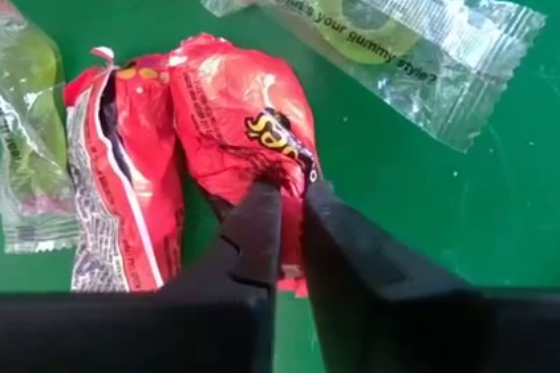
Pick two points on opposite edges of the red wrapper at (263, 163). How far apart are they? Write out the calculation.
Physical size ≈ 3.2 cm
Endpoints: (190, 173), (317, 156)
Apparent size = √((317 − 190)² + (173 − 156)²) = 128 px
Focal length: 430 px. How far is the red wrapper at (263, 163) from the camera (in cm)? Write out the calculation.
Depth = focal length × physical size / apparent size = 430 × 3.2 / 128 = 10.8 cm
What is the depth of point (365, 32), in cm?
10.8
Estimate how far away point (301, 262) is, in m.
0.098
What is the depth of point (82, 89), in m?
0.117
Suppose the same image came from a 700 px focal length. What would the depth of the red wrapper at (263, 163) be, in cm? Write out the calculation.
Depth = focal length × physical size / apparent size = 700 × 3.2 / 128 = 17.5 cm
